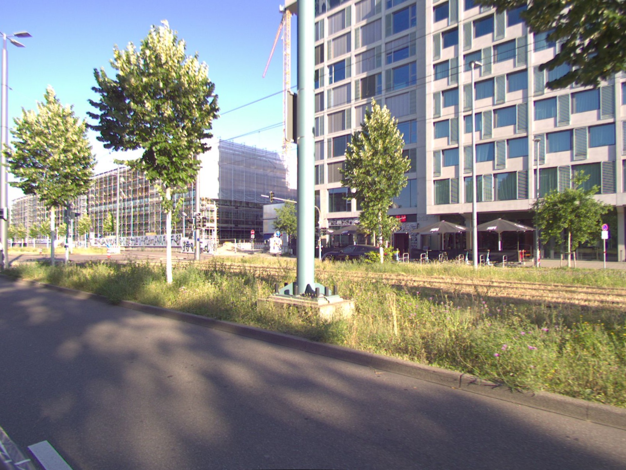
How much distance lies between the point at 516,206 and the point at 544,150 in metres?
4.84

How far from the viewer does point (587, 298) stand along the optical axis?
8951 mm

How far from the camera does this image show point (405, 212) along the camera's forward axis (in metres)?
42.6

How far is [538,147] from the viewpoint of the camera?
33212mm

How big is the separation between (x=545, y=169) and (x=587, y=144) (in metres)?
3.25

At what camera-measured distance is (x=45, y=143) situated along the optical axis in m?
16.3

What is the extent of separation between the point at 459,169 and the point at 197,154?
31.2 meters

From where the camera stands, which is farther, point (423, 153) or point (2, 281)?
point (423, 153)

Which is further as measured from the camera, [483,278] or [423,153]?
[423,153]

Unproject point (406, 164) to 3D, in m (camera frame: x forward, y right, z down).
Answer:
(18.40, 4.36, -3.19)

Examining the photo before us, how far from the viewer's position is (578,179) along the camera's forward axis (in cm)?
2536

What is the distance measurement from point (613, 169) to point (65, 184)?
36045 millimetres

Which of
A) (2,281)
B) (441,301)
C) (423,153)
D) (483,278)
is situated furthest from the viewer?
(423,153)

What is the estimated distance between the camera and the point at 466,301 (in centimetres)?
749

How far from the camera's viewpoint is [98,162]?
58.5 ft

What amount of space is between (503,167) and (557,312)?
31381mm

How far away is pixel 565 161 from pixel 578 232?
9075 millimetres

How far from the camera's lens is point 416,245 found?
138 ft

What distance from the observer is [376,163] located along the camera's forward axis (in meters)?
18.1

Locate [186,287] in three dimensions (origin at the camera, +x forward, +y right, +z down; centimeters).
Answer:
(888, -292, 116)

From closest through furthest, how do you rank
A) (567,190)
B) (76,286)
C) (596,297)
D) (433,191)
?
(596,297) < (76,286) < (567,190) < (433,191)

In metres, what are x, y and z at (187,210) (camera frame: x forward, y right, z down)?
(77.94, -25.27, -4.70)

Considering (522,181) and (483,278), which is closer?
(483,278)
